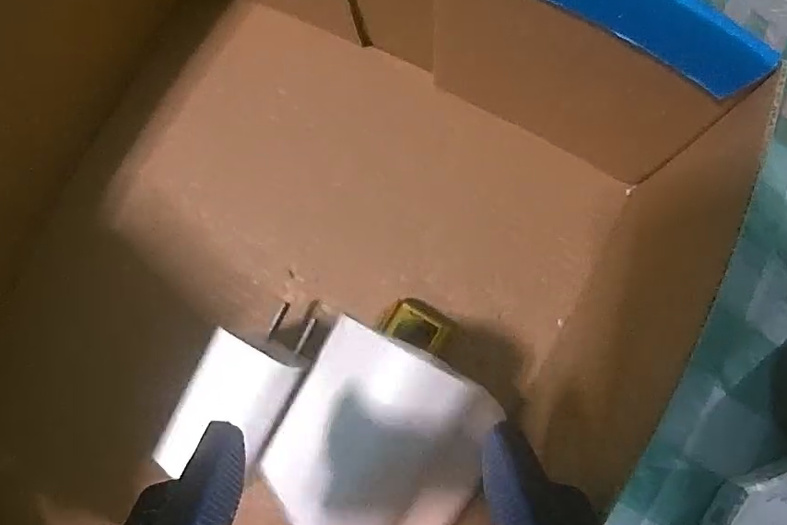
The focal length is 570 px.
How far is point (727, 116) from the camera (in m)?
0.12
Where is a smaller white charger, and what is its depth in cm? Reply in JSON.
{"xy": [229, 406], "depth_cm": 17.2}
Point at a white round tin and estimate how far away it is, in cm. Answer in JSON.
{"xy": [773, 521], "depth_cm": 16.8}
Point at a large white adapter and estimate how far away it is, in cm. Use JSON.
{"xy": [377, 434], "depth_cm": 17.5}
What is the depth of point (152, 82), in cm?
23.6
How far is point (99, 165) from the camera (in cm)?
23.5
